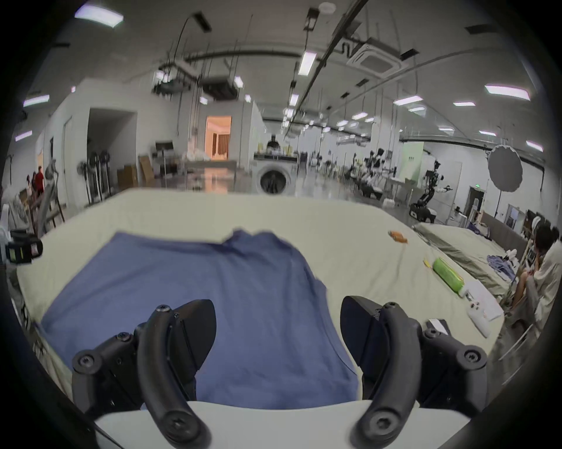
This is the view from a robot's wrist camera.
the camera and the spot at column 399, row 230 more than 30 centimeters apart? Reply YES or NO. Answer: YES
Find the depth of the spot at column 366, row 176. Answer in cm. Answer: 499.3 centimeters
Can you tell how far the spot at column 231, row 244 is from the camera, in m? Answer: 0.445 meters
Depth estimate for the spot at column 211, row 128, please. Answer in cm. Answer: 599.5 centimeters
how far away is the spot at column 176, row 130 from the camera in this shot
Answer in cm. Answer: 510.7 centimeters
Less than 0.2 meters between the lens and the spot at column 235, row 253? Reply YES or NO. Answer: NO
